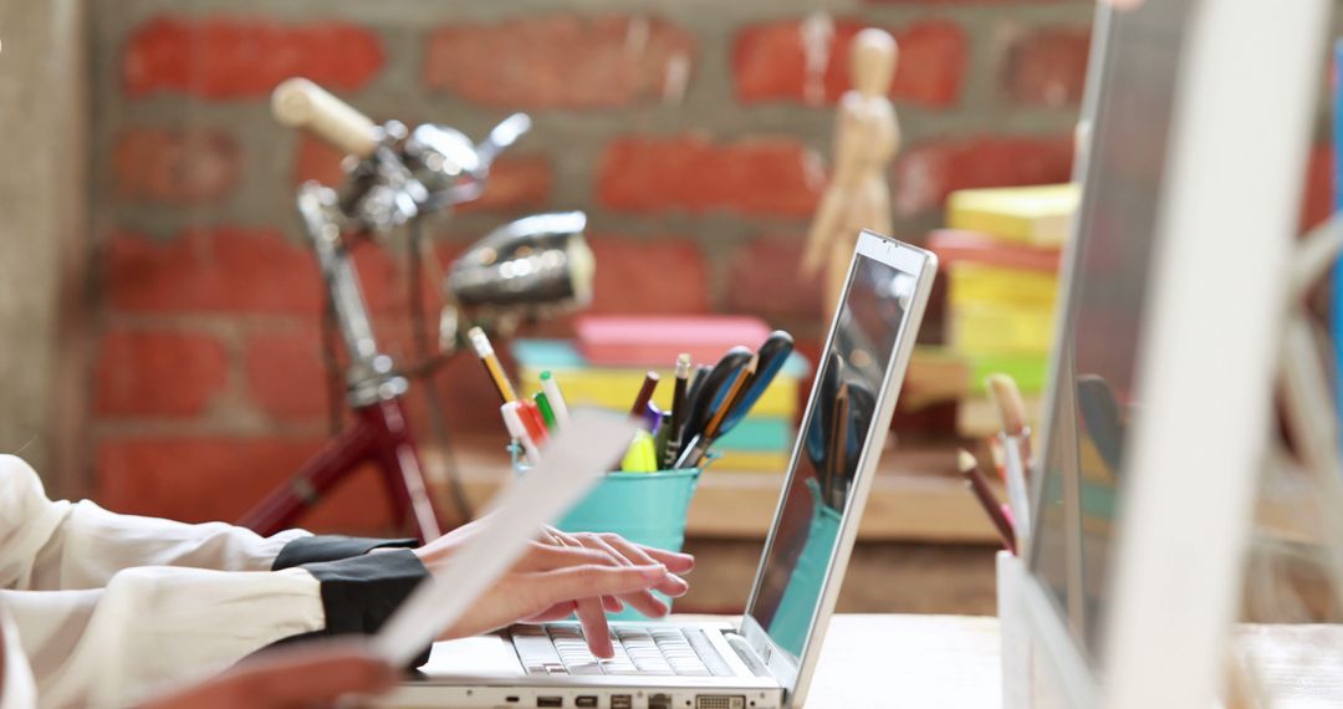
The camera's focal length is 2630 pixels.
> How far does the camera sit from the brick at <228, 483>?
~2.29 metres.
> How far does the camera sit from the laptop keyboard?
~1.48 metres.
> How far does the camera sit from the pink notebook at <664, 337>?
~2.12 metres.
